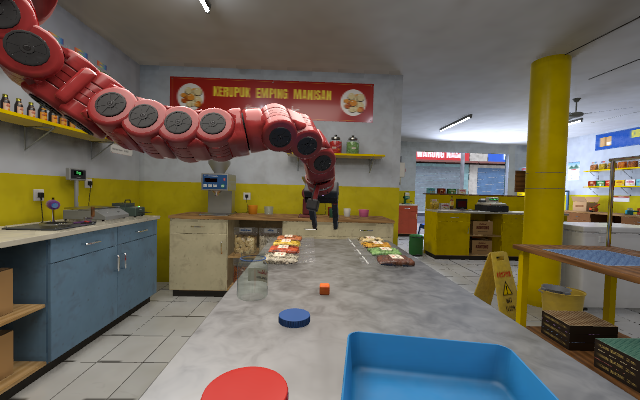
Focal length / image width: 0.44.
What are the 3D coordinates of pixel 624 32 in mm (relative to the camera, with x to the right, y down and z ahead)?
(2593, -1426, 2516)

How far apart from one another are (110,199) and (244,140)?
3163mm

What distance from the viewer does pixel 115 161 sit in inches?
120.39

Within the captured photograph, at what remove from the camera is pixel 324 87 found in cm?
351.6

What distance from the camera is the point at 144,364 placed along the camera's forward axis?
1.883 m

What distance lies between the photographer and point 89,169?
2.702m

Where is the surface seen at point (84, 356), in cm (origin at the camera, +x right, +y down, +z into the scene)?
(-155.7, 103.5, 195.3)

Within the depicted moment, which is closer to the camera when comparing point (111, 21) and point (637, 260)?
point (637, 260)

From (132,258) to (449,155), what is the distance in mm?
15512

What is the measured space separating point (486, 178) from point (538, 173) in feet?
49.174

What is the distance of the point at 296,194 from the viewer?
354.5cm

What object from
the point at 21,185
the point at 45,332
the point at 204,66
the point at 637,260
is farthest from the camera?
the point at 204,66

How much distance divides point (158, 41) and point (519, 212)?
5812 mm

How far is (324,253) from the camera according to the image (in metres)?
1.348

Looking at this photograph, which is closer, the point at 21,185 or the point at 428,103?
the point at 21,185

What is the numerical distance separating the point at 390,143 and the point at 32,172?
3.300m

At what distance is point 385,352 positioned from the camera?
46.6 cm

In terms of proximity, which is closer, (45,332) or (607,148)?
(45,332)

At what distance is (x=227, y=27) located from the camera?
259.8 cm

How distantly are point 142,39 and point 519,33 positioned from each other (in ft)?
11.358

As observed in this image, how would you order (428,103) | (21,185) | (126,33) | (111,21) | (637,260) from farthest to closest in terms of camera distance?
(428,103) > (126,33) > (111,21) > (21,185) > (637,260)

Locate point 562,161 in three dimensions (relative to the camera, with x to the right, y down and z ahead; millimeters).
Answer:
(2428, -386, 2958)

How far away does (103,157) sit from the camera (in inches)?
113.39
